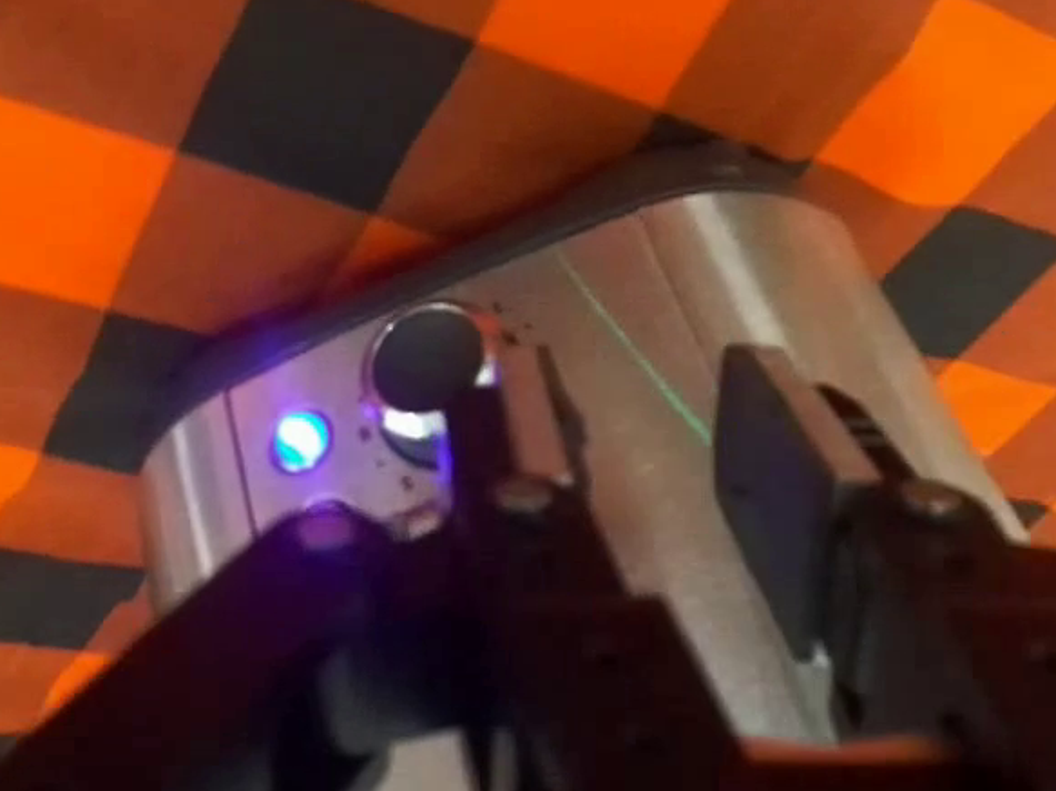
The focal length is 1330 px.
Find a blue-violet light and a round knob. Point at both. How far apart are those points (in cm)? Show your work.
Blue-violet light: at (299, 440), depth ≈ 23.2 cm
Round knob: at (428, 357), depth ≈ 21.5 cm
Difference across the image ≈ 2.7 cm
Depth difference = 23.2 - 21.5 = 1.7 cm
Total distance = sqrt(difference across the image^2 + depth difference^2) = sqrt(2.7^2 + 1.7^2) = 3.2 cm
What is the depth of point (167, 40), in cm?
21.6
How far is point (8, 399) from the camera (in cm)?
26.8
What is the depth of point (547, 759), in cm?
9.1
